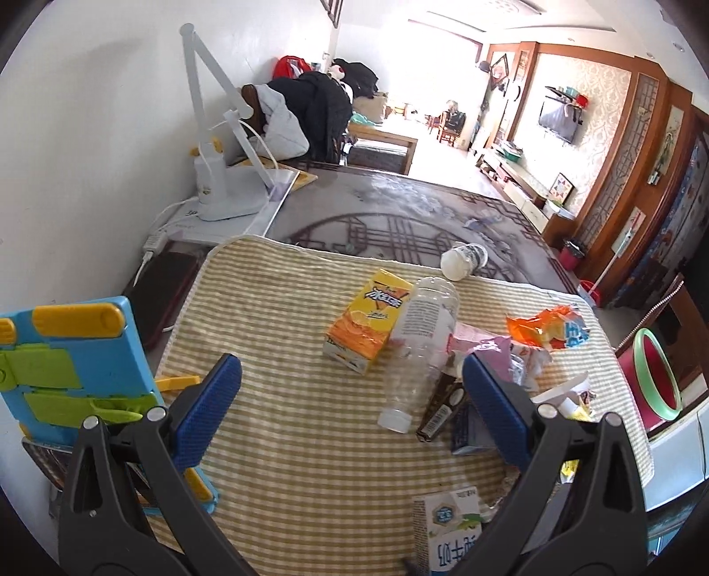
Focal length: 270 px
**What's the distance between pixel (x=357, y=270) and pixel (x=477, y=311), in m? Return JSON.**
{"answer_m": 0.194}

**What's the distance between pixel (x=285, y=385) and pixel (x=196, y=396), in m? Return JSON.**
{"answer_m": 0.202}

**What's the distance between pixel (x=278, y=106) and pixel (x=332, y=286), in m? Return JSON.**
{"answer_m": 0.576}

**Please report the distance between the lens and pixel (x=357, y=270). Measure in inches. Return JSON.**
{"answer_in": 16.0}

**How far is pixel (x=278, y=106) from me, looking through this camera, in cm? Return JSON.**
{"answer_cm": 62.7}

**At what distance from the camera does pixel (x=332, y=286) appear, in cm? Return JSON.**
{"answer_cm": 37.3}

